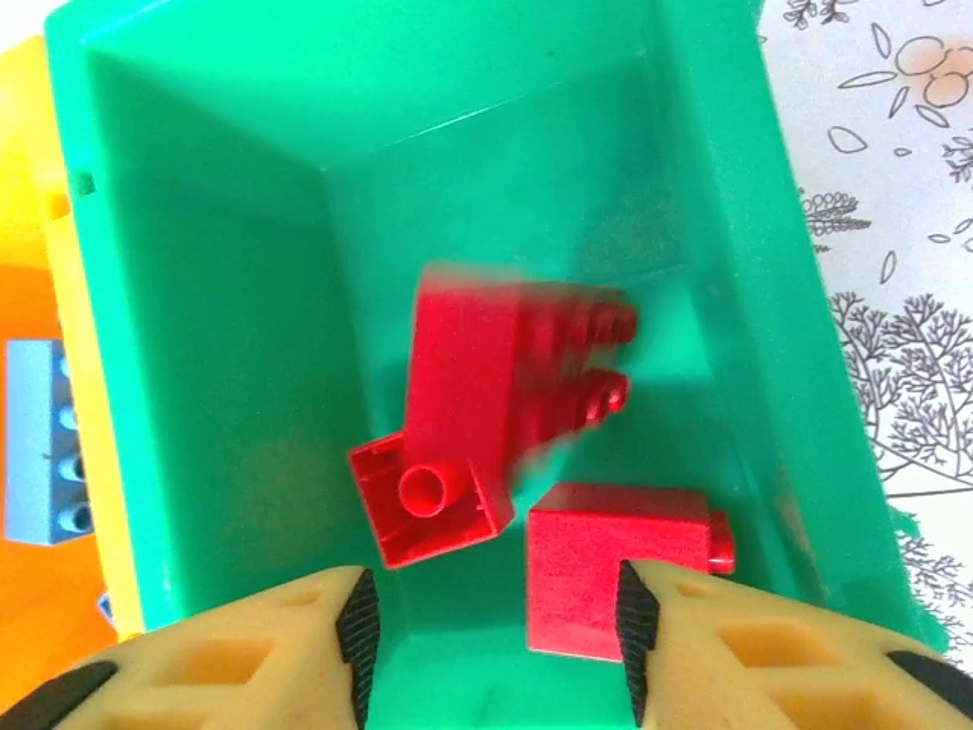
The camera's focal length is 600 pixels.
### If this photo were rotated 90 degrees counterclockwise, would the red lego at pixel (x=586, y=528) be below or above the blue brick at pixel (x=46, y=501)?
above

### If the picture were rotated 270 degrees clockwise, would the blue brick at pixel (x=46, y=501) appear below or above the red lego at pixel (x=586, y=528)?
below

